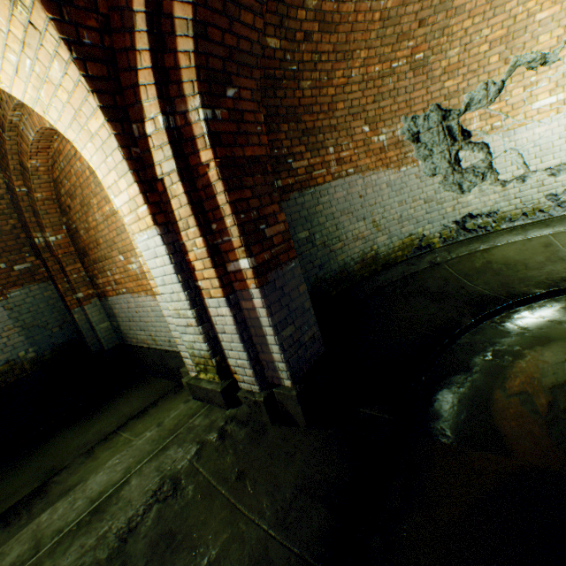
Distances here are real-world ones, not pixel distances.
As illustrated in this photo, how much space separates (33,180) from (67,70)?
12.5 feet

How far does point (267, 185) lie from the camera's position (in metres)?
2.65

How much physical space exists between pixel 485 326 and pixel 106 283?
617 centimetres

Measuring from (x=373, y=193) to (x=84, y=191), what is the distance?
15.1ft

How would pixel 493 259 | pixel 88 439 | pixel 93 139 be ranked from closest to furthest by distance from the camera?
pixel 93 139, pixel 88 439, pixel 493 259

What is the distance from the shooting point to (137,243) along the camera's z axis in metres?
2.82

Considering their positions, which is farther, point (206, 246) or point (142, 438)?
point (142, 438)

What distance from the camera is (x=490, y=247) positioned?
5.02 m

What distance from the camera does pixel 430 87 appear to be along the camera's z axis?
443cm

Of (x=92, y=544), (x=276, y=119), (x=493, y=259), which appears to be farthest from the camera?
(x=493, y=259)

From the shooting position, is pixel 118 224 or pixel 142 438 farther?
pixel 118 224

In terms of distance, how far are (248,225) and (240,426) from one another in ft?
6.06

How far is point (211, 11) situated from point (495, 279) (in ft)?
16.0

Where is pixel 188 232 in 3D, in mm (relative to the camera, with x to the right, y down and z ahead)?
(-825, -445, 2479)

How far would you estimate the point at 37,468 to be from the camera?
371 centimetres

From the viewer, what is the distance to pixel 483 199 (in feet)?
16.2

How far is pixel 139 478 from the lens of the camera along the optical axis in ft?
7.59

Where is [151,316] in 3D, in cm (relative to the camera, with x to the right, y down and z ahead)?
(-216, 55, 466)

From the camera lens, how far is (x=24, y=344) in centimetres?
549

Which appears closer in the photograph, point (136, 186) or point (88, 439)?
point (136, 186)

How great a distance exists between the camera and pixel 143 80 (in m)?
2.08

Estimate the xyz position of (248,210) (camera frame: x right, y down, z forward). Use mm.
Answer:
(-293, -621, 2439)

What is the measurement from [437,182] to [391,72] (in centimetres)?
189
